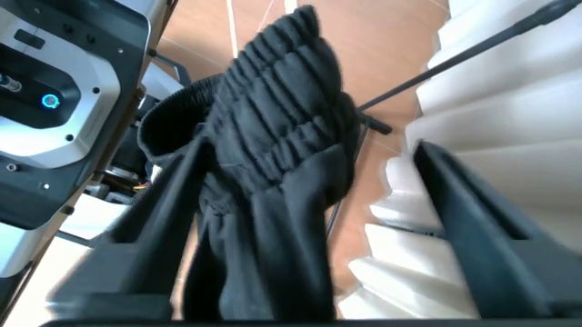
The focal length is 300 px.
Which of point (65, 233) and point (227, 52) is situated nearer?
point (65, 233)

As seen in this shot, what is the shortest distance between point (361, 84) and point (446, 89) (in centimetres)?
33.1

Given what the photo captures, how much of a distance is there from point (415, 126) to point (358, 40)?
0.44 metres

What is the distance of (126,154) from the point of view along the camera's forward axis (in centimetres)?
85.3

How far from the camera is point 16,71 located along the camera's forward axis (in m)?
0.32

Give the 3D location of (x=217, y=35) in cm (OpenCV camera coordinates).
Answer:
(-27.3, -49.0, 111.6)

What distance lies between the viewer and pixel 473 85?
102.4 centimetres

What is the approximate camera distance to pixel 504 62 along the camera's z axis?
0.92 m

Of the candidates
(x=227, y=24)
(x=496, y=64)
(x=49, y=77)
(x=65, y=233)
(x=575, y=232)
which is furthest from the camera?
(x=227, y=24)

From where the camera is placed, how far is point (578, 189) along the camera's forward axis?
0.60m

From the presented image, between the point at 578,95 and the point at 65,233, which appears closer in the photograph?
the point at 578,95

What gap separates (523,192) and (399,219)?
0.40 metres

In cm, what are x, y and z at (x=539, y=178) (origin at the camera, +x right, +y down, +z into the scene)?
(58.3, 3.4, 67.5)

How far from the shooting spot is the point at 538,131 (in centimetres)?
71.9

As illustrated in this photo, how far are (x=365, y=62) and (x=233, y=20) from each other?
567 millimetres

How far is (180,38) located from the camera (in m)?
1.09

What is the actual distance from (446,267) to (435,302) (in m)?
0.10

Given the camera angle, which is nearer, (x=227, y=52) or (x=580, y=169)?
(x=580, y=169)

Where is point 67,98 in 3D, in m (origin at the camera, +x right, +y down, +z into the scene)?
(-0.254, -0.075, 0.332)

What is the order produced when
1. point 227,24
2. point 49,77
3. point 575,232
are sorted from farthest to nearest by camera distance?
point 227,24
point 575,232
point 49,77

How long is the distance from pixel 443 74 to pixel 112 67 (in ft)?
3.96

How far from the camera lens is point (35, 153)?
319mm

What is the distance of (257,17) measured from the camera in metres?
1.15
